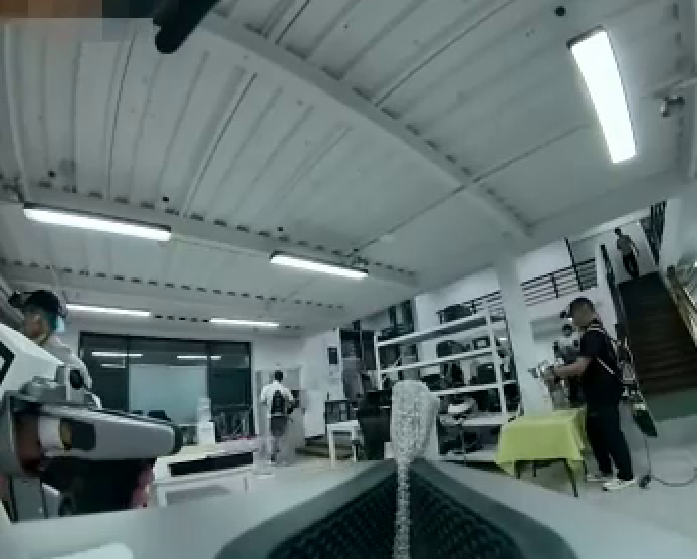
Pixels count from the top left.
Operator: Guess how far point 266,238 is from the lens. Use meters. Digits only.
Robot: 3.501
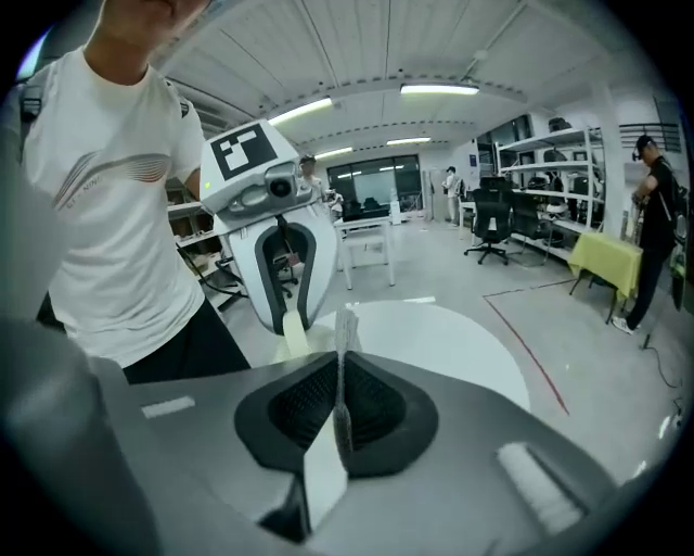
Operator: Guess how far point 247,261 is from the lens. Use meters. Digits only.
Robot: 0.123
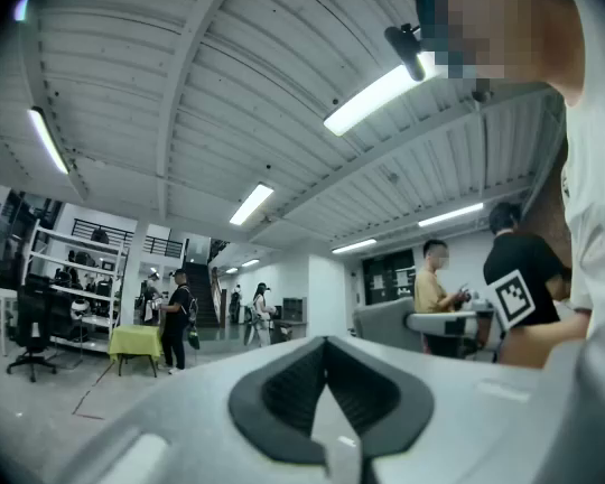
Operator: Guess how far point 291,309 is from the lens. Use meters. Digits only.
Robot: 4.302
